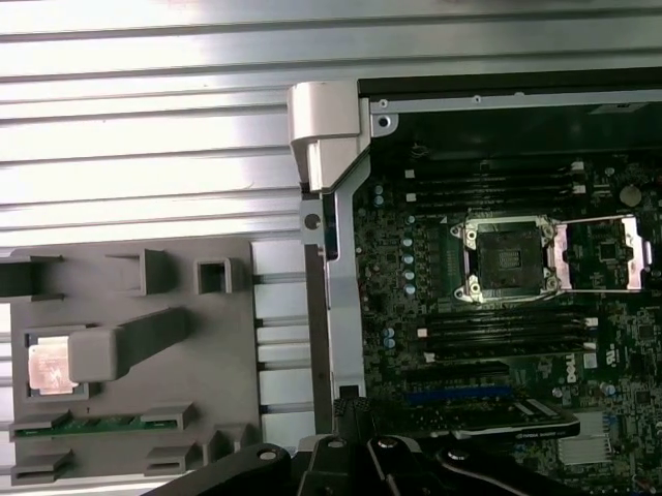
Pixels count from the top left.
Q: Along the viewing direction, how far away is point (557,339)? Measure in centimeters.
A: Point (557,339) sits about 35.8 centimeters away.
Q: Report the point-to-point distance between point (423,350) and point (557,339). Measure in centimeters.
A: Estimated: 11.9 centimeters.
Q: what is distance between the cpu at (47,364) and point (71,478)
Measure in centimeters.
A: They're about 11.0 centimeters apart.
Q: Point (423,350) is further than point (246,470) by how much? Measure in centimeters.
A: 25.9 centimeters farther.
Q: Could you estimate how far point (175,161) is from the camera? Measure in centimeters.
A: Close to 37.9 centimeters.
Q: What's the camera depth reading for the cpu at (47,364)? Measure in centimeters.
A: Maybe 35.0 centimeters.
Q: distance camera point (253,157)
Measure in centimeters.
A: 38.0 centimeters from the camera.
